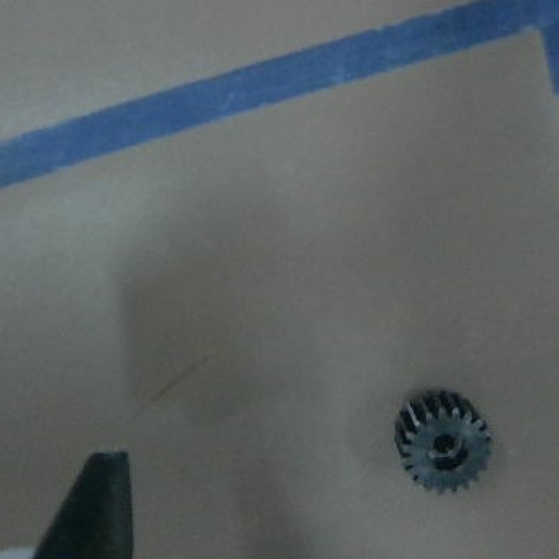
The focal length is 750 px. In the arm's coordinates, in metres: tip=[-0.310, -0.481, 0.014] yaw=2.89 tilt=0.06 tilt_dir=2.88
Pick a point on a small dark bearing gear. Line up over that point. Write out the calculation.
Small dark bearing gear: pixel (443, 440)
Going straight down, the gripper lands at: (340, 418)
Offset right in the image ≈ 0.024 m
Offset up in the image ≈ -0.005 m
Image right, in the arm's axes = (cos(yaw), sin(yaw)) = (cos(2.89), sin(2.89)) = (-0.969, 0.249)
Image up, in the arm's axes = (-sin(yaw), cos(yaw)) = (-0.249, -0.969)
Move = offset right · image right + offset up · image up = 0.024 · (-0.969, 0.249) + (-0.005) · (-0.249, -0.969) = (-0.022, 0.011) m
Goal = tip + move = (-0.310, -0.481) + (-0.022, 0.011) = (-0.332, -0.470) m
Distance to move = √((-0.022)² + 0.011²) = 0.025 m
Lined up before the move (within 0.02 m)? 0.025 ≥ 0.02, so no
